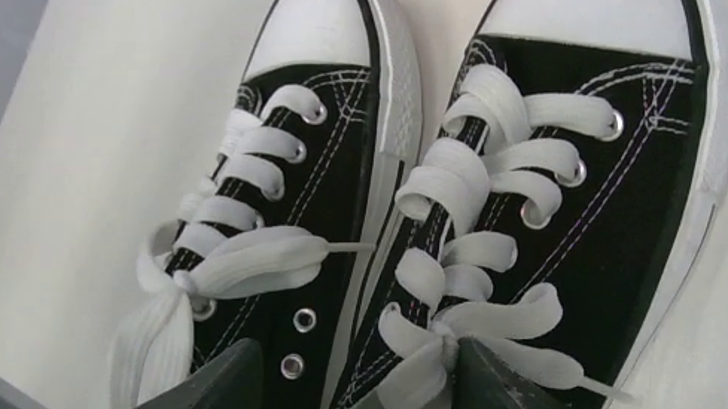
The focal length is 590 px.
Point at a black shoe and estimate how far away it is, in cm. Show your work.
Position in the image: (603, 29)
Edges: (395, 241), (636, 357)
Size in pixels = √((636 - 395)² + (357 - 241)²) = 267 px
True size ≈ 7.7 cm
Depth = focal length · true size / size in pixels = 590 · 7.7 / 267 = 17.0 cm
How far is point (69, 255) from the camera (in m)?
0.35
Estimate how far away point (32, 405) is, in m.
0.33
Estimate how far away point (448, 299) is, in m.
0.14
